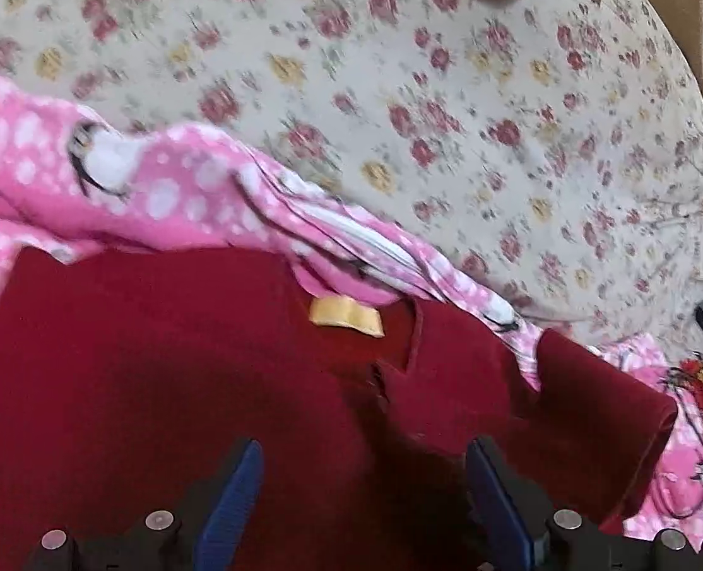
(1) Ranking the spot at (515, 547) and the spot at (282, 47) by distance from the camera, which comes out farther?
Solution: the spot at (282, 47)
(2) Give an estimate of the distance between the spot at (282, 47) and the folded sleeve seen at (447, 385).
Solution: 10.3 in
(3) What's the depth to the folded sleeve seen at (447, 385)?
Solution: 9.7 in
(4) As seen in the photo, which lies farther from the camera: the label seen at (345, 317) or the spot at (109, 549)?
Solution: the label seen at (345, 317)
